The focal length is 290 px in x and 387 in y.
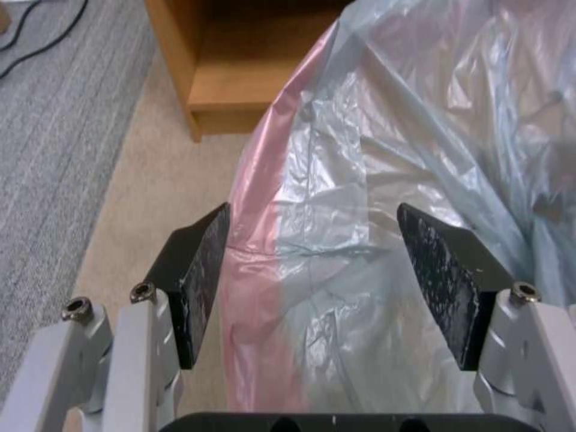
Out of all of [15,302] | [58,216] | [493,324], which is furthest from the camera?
[58,216]

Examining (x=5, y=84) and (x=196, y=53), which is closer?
(x=196, y=53)

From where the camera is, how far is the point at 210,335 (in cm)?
39.4

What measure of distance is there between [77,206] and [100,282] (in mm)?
141

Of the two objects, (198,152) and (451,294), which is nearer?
(451,294)

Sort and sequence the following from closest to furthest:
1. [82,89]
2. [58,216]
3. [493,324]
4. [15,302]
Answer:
[493,324], [15,302], [58,216], [82,89]

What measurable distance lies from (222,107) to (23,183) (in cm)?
40.7

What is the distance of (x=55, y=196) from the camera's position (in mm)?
529

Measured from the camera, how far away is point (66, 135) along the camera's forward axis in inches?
23.27

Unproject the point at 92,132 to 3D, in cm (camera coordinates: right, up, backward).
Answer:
(-40.1, 12.9, -58.8)

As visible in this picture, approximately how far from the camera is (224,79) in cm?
52.2

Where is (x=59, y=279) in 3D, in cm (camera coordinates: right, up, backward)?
(-36.4, -7.4, -45.8)

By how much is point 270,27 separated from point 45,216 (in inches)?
19.16

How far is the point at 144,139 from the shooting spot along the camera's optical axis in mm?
569

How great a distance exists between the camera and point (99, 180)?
537 mm

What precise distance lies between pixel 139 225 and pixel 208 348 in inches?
8.43

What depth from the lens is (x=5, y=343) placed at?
0.419 m

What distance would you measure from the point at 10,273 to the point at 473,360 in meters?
0.636

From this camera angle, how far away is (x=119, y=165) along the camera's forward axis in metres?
0.546

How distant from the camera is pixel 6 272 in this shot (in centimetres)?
47.1

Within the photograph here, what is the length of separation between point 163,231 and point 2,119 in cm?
47.6

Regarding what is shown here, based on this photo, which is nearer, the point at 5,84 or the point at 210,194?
the point at 210,194

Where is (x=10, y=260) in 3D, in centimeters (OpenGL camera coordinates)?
(-46.3, -5.4, -47.9)
